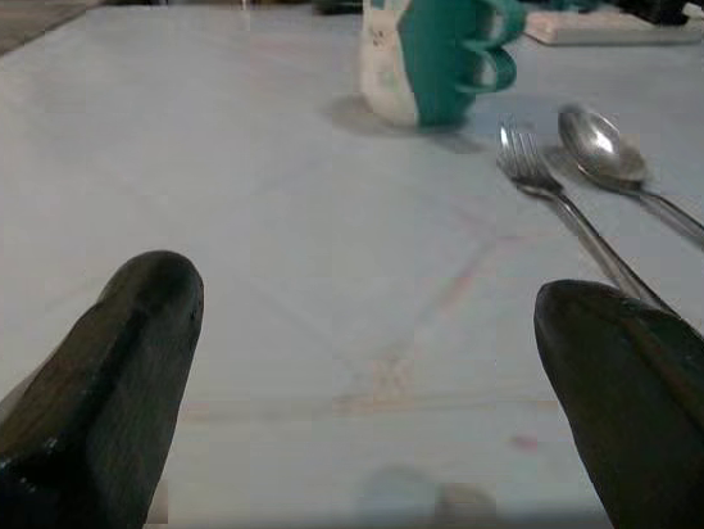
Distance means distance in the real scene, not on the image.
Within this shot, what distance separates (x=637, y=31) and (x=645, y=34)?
0.036ft

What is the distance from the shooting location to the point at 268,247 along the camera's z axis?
216mm

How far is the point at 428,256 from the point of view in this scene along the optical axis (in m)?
0.214

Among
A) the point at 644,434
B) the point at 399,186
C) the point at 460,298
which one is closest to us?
the point at 644,434

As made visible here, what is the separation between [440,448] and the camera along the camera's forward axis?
138mm

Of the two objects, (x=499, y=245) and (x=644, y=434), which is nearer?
(x=644, y=434)

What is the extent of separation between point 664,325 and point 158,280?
0.254 ft

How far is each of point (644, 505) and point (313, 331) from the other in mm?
117

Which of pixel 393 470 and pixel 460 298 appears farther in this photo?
pixel 460 298

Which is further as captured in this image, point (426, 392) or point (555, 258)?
point (555, 258)

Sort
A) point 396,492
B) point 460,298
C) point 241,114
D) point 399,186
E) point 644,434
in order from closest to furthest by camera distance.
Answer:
1. point 644,434
2. point 396,492
3. point 460,298
4. point 399,186
5. point 241,114

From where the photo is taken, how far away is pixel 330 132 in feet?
1.052

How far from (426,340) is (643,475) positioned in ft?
0.338

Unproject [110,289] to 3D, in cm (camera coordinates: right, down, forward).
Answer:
(-3.9, 0.4, 8.4)

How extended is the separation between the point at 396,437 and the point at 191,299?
0.244 ft

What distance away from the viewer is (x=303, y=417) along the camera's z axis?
145mm

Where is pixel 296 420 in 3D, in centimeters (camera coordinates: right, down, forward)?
(-1.5, 4.3, 14.5)

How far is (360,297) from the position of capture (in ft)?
0.629

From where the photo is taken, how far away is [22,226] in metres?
0.222

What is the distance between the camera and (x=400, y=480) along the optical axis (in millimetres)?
131

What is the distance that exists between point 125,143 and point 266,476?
241 mm

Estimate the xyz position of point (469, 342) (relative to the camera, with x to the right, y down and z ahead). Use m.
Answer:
(0.039, 0.025, 0.173)

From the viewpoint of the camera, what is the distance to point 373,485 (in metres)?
0.129
